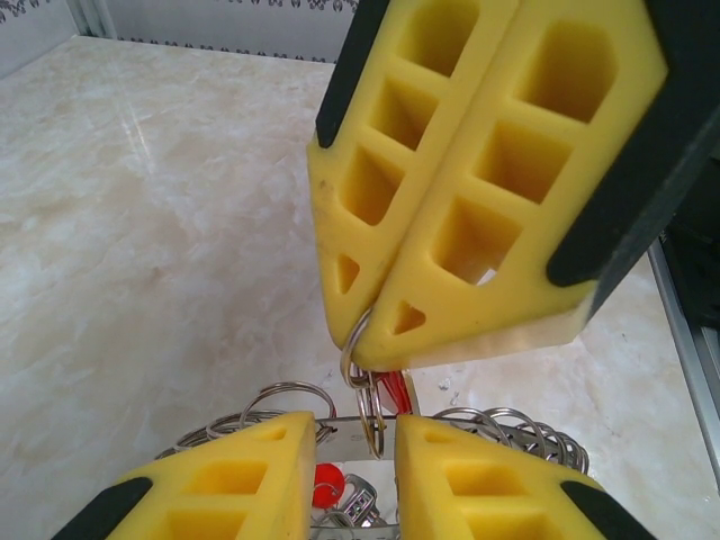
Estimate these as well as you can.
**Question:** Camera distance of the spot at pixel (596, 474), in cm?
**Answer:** Approx. 23.2 centimetres.

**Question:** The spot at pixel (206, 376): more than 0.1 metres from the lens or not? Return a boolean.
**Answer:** True

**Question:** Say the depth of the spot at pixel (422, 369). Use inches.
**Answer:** Approx. 10.7 inches.

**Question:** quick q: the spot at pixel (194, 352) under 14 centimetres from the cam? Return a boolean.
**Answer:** False

